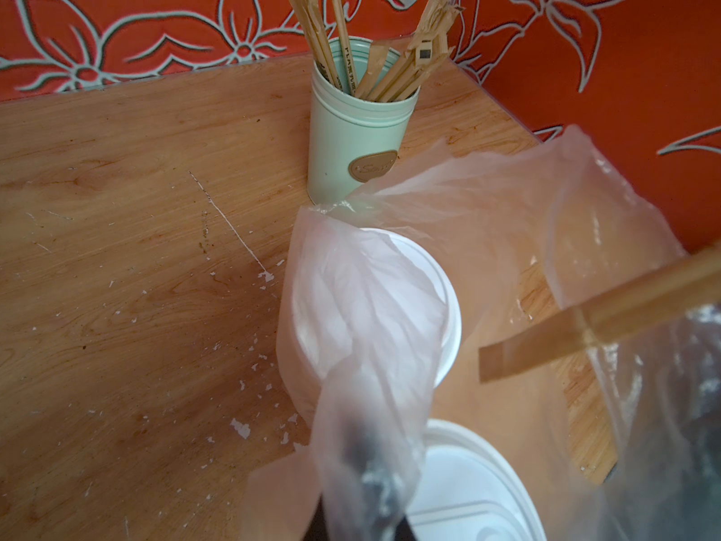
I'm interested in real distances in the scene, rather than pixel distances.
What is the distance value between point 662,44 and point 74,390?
80.7cm

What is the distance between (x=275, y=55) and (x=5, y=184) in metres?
0.411

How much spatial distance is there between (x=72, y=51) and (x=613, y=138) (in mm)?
820

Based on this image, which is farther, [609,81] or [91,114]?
[609,81]

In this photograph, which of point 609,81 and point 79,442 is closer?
point 79,442

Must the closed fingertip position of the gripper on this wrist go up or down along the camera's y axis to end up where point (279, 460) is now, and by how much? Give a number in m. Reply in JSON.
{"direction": "down", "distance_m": 0.103}

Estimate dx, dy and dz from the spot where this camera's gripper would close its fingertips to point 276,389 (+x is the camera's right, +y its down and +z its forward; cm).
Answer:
(-7.8, 5.6, 19.0)

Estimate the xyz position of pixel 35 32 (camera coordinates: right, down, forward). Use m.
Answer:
(-0.385, -0.263, 0.346)

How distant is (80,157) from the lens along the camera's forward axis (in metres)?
0.357

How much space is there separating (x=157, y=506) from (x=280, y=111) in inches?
18.29

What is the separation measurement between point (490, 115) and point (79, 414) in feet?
2.288

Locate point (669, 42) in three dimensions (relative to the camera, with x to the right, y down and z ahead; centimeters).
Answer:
(44.0, -30.4, 42.6)

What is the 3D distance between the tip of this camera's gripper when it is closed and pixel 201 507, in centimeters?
22.5

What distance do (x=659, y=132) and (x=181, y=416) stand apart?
2.397 ft

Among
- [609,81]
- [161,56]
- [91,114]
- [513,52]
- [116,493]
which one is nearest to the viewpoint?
[116,493]

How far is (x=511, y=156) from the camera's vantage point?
519 millimetres

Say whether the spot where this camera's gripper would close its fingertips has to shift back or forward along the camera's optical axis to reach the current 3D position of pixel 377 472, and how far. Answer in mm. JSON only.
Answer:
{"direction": "back", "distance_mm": 23}

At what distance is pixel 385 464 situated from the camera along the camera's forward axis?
73 millimetres

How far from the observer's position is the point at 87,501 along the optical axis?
22.7cm

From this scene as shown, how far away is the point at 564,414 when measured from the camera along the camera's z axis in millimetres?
330

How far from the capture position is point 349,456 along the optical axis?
0.077 metres

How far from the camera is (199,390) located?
0.897 ft

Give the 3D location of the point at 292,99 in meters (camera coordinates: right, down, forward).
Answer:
(-0.110, -0.260, 0.483)

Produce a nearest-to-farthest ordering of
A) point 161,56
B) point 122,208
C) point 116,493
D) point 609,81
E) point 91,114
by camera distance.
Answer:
point 116,493
point 122,208
point 91,114
point 161,56
point 609,81

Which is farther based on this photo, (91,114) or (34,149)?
(91,114)

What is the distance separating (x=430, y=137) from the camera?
1.662ft

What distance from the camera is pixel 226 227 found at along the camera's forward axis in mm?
352
